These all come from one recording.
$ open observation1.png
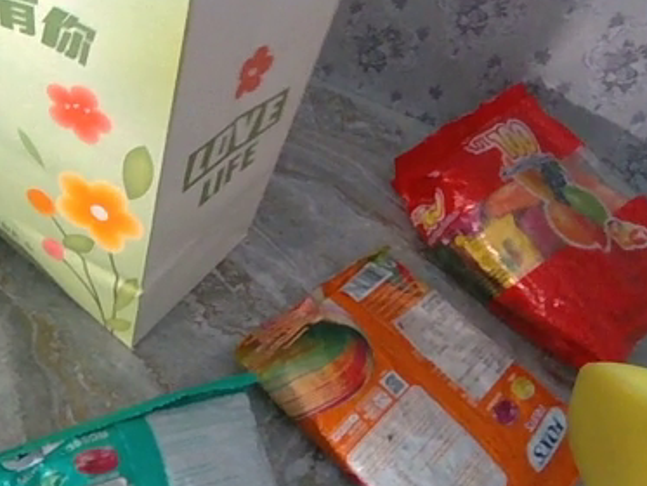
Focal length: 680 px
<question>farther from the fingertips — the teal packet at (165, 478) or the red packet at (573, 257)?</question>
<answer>The red packet.</answer>
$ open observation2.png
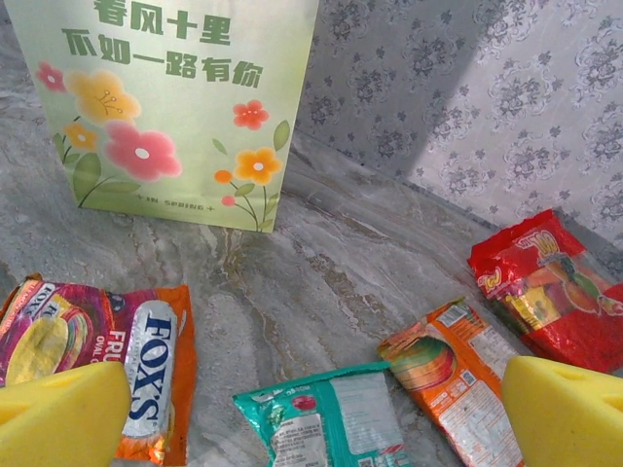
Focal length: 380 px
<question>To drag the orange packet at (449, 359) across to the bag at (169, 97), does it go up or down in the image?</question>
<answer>Up.</answer>
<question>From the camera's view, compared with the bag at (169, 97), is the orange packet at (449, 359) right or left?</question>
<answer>Right.</answer>
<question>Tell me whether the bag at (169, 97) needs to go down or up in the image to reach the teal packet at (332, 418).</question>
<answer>Down.</answer>
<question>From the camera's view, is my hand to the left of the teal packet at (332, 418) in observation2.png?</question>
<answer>Yes.</answer>
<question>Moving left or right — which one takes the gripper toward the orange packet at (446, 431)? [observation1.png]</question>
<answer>Right.</answer>
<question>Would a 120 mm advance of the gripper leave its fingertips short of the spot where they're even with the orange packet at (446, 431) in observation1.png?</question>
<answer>Yes.</answer>
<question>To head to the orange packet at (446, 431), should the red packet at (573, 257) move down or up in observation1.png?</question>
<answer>Down.</answer>
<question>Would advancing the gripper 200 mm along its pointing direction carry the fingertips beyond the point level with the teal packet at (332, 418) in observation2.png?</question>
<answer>Yes.</answer>
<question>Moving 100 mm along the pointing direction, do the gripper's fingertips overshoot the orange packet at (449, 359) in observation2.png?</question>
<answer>No.</answer>
